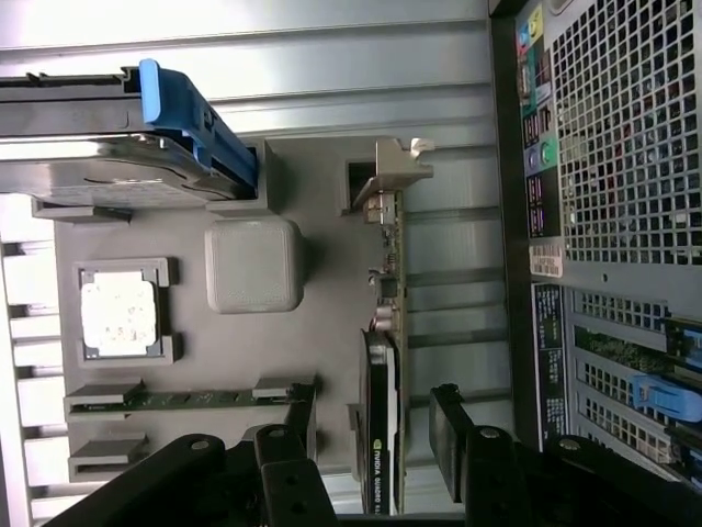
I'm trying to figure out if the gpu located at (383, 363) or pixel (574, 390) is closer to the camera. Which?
the gpu located at (383, 363)
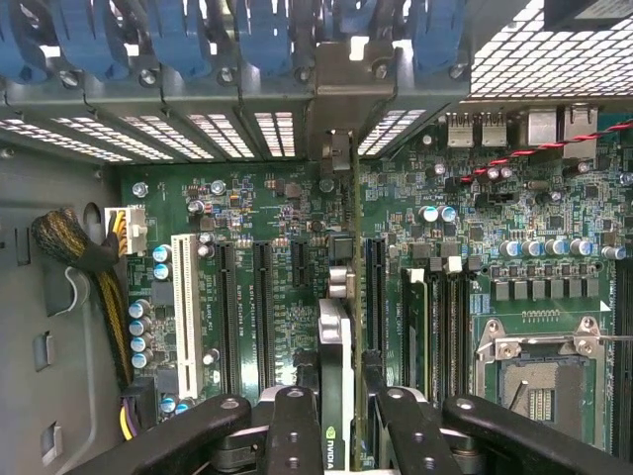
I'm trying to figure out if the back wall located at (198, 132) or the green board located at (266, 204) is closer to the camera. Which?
the back wall
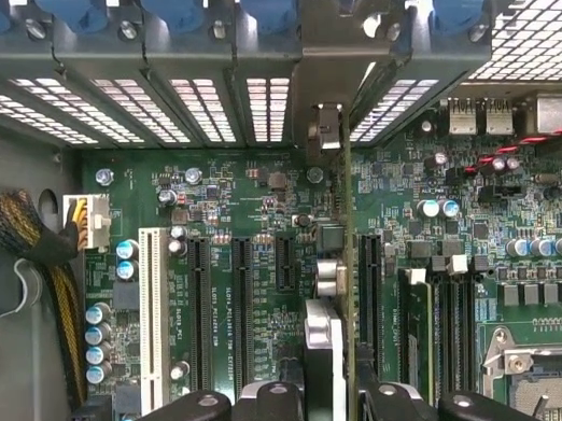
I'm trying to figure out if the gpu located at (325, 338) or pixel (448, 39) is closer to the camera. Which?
pixel (448, 39)
